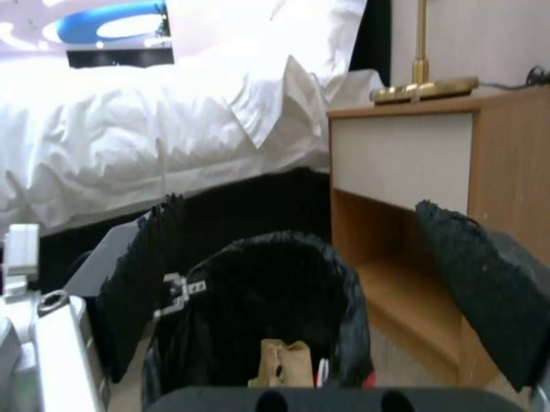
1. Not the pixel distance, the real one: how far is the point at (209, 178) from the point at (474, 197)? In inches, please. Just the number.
21.6
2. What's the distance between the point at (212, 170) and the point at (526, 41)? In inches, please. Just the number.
31.7
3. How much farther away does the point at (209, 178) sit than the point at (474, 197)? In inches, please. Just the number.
8.4
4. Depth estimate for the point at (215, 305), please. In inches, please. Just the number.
17.2
